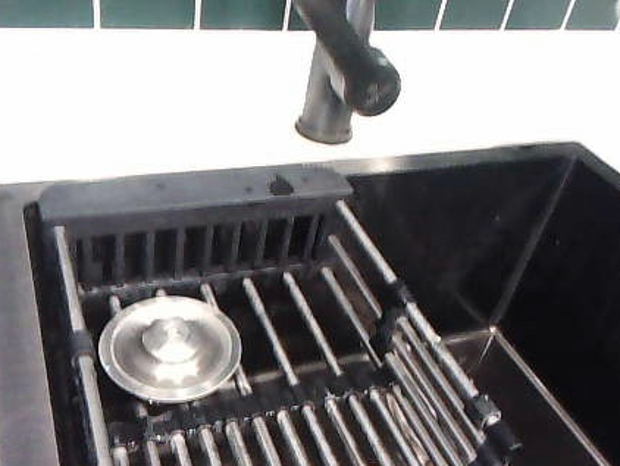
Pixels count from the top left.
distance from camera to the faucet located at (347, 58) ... 0.438 m.
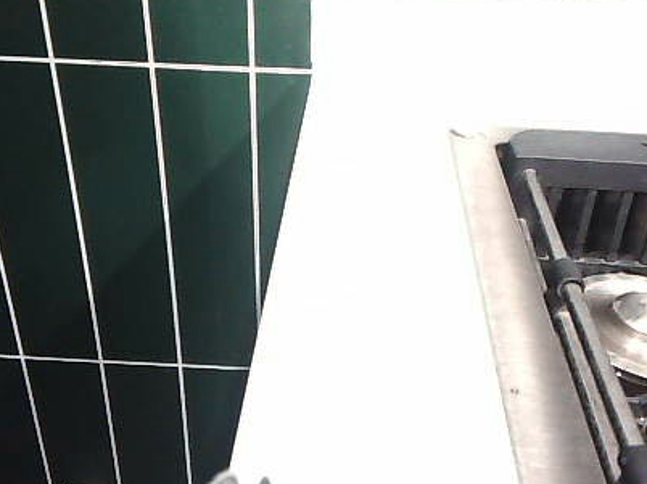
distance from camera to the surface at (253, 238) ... 0.628 m.
